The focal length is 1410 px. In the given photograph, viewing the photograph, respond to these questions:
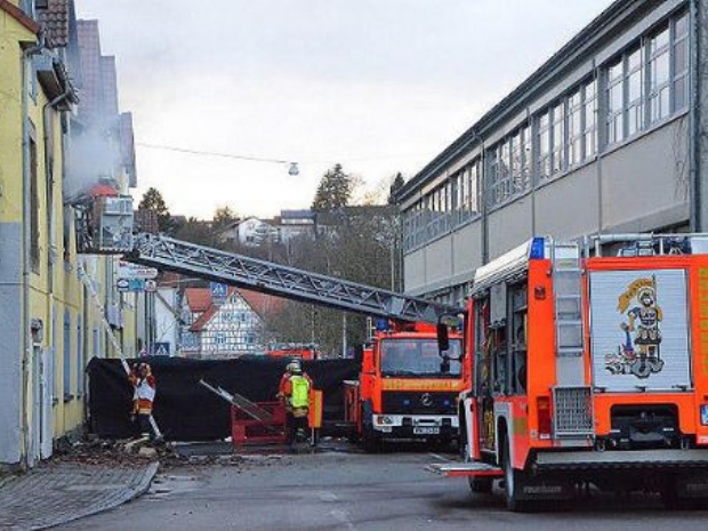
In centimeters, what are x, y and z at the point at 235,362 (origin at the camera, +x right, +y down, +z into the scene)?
(-272, 224, 3250)

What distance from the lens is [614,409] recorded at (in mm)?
14383

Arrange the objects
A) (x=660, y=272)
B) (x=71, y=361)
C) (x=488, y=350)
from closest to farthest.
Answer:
(x=660, y=272), (x=488, y=350), (x=71, y=361)

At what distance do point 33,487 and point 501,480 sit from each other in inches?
263

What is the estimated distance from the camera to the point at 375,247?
7881 centimetres

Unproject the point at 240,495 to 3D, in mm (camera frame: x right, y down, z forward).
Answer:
(-1523, 3077, 18922)

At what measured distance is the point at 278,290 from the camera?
38438 millimetres

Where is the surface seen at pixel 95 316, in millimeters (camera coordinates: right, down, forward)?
(-6780, 1347, 37000)

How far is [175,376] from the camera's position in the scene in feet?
105

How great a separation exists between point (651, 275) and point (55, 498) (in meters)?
8.36

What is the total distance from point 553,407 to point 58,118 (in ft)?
52.2

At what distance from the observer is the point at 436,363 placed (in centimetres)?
2853

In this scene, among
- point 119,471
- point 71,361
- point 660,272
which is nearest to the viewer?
point 660,272

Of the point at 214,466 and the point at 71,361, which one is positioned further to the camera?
the point at 71,361

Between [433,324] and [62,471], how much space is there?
15.7m

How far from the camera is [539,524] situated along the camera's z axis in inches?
551

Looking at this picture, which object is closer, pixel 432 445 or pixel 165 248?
pixel 432 445

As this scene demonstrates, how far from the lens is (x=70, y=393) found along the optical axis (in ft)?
96.3

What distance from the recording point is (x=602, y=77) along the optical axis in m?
30.6

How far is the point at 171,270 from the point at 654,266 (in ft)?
77.6

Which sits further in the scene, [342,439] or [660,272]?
[342,439]

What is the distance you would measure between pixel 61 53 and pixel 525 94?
12.8 meters

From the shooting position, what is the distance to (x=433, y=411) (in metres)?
28.0
